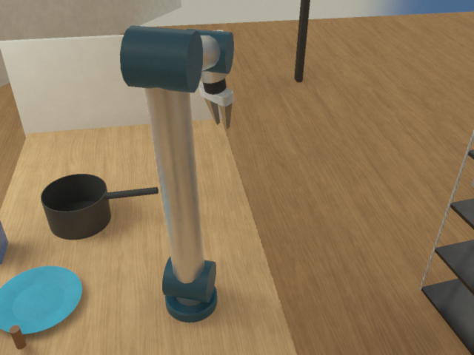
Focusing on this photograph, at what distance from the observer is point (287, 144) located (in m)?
3.243

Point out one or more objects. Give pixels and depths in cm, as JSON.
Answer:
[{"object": "pot", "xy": [78, 198], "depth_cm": 162.7}, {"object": "cylinder", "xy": [18, 336], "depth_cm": 114.2}]

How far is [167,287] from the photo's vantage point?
1.196 meters

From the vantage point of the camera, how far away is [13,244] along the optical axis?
57.75 inches

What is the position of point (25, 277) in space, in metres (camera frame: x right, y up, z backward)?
(-0.593, -0.281, -1.338)

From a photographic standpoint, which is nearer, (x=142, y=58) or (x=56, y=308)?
(x=142, y=58)

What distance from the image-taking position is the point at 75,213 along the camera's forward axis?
142.5 centimetres

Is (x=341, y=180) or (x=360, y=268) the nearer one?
(x=360, y=268)

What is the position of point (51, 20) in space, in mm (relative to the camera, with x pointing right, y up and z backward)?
(-1635, 1387, -4206)

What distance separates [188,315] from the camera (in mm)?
1216

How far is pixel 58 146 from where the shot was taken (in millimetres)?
1935

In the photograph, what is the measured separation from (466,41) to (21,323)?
16.590 ft

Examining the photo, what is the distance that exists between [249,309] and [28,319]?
576mm

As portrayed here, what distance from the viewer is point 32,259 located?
55.66 inches

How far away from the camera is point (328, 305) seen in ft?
6.972

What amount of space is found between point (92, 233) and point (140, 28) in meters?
0.860

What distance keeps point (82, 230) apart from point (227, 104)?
23.76 inches

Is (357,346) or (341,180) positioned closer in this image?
(357,346)
